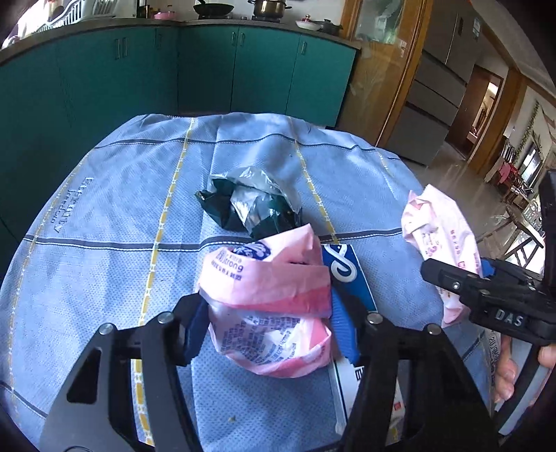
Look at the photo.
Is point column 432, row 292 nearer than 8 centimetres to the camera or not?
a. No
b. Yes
a
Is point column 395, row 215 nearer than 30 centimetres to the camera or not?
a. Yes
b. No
a
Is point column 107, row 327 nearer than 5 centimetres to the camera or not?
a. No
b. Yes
a
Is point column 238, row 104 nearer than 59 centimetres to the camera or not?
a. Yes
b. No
b
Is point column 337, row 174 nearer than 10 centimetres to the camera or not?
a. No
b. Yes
a
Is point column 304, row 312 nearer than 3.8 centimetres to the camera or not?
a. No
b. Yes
a
